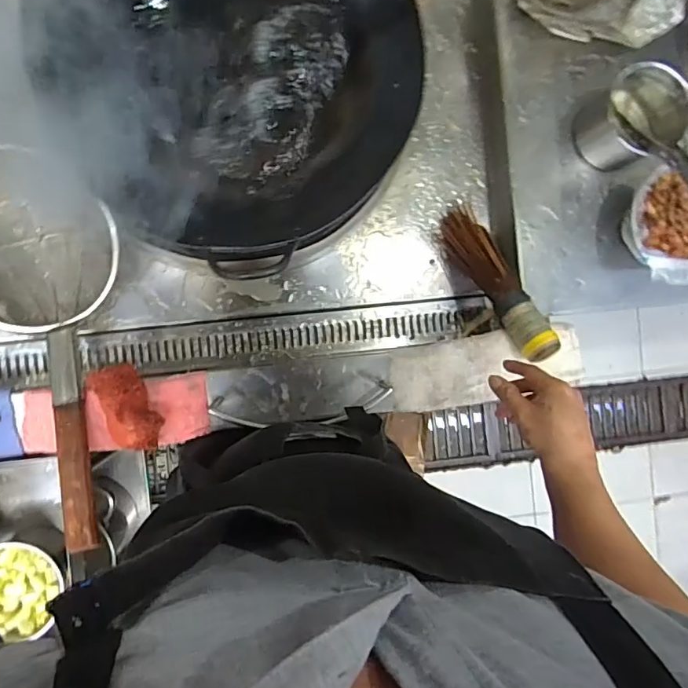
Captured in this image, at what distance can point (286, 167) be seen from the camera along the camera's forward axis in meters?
0.65

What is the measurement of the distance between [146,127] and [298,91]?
0.652 ft

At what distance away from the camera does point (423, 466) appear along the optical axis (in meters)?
1.58

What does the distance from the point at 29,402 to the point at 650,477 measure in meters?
1.88

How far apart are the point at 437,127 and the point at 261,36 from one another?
30.8cm

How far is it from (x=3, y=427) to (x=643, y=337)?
176.0cm

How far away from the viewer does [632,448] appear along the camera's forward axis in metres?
1.76

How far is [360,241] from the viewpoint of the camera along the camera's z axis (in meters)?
0.79

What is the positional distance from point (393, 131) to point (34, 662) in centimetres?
59.5

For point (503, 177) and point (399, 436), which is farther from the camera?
point (399, 436)

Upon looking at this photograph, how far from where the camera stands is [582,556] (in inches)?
19.90

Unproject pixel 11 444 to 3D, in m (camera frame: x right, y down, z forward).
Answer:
(-0.444, 0.134, 0.647)

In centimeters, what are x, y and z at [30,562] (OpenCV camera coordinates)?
(-39.9, 27.7, 61.7)

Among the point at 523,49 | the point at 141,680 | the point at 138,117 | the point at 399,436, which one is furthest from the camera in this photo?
the point at 399,436

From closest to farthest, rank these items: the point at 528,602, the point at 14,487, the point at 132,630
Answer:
the point at 132,630
the point at 528,602
the point at 14,487

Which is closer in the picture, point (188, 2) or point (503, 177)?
point (188, 2)

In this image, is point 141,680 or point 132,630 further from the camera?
point 132,630

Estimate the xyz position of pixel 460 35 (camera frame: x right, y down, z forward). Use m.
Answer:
(0.181, -0.484, 0.810)

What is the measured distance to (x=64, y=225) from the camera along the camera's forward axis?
0.68m

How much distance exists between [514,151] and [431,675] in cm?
73.7

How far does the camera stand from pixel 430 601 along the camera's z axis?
24.1cm

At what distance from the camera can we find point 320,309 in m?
0.79

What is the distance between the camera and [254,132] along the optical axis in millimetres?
644
